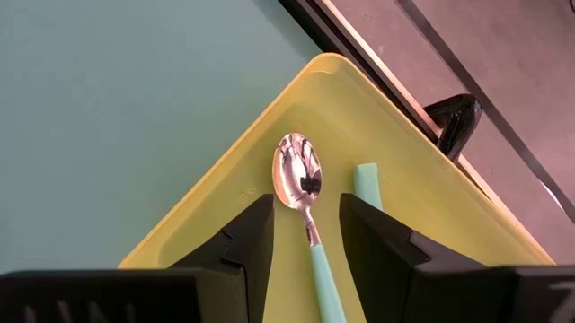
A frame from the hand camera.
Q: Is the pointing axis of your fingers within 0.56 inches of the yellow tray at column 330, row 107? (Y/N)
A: N.
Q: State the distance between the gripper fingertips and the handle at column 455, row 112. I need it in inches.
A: About 8.2 inches.
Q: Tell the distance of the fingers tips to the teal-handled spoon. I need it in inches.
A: About 3.0 inches.
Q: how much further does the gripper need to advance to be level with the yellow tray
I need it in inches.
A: About 5.1 inches.
